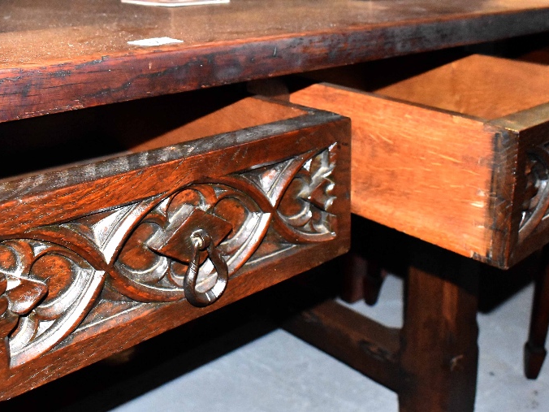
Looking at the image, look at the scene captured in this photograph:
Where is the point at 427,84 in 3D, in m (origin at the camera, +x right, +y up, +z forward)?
(0.29, 0.23, 1.41)

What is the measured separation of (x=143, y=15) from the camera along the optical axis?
1.09 m

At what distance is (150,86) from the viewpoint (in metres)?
0.74

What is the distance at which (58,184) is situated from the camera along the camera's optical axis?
2.02 ft

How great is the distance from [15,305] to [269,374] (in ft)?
4.27

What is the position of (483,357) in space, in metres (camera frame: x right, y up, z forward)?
(0.54, -0.39, 1.93)

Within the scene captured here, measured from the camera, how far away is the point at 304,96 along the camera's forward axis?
104 cm

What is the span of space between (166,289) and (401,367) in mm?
856

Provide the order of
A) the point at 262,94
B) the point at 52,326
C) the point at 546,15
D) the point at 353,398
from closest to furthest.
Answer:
the point at 52,326 < the point at 262,94 < the point at 546,15 < the point at 353,398

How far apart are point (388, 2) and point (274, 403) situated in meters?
0.94

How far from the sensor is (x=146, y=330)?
731 millimetres

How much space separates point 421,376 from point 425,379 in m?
0.01

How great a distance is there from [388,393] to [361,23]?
1.08m

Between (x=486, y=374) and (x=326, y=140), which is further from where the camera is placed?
(x=486, y=374)

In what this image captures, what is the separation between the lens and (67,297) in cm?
66

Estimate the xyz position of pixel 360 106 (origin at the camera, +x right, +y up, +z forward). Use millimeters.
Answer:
(110, 127, 951)

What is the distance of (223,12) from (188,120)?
19cm

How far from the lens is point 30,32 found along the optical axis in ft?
2.85

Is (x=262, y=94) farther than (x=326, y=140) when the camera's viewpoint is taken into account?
Yes

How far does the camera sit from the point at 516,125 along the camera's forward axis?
82 cm

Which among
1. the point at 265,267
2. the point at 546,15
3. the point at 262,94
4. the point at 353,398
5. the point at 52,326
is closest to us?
the point at 52,326

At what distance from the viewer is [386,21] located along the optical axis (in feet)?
3.36

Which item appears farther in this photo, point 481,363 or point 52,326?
point 481,363
